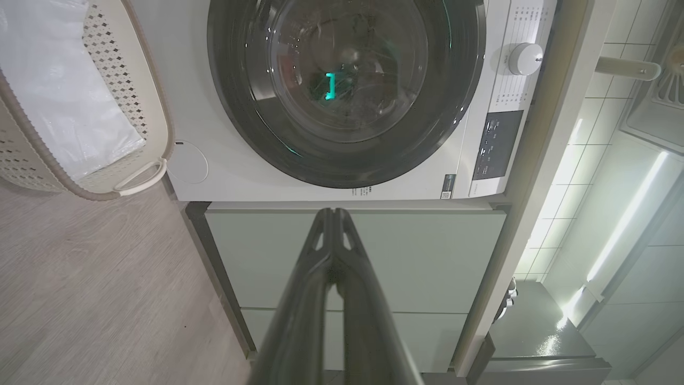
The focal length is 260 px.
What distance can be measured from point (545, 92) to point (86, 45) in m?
0.840

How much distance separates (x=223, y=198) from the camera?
0.670 meters

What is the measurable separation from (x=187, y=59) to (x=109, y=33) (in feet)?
0.413

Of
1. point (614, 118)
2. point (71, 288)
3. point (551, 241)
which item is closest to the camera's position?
point (71, 288)

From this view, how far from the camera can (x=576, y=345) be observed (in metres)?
0.829

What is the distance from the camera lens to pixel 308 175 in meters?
0.570

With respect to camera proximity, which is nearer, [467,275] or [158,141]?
[158,141]

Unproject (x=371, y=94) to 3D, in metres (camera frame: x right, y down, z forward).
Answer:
(0.062, -0.183, 0.535)

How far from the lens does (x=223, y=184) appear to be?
649mm

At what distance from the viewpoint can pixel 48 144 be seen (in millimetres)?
362

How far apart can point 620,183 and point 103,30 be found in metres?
1.171

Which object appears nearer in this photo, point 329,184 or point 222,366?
point 329,184

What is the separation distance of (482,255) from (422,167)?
0.343m

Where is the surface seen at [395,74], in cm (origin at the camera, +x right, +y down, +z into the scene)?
(10.6, -21.7, 51.5)

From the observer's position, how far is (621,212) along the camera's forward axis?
662 millimetres

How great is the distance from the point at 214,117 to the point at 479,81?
538 mm

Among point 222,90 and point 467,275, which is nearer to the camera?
point 222,90

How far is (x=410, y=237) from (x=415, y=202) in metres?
0.110

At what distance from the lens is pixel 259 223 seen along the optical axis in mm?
708

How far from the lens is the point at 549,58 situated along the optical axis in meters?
0.485

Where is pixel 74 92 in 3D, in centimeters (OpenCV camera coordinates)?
(-43.1, -14.9, 40.2)

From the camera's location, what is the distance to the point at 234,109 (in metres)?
0.514

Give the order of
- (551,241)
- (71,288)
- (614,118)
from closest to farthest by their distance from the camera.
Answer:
(71,288) → (614,118) → (551,241)
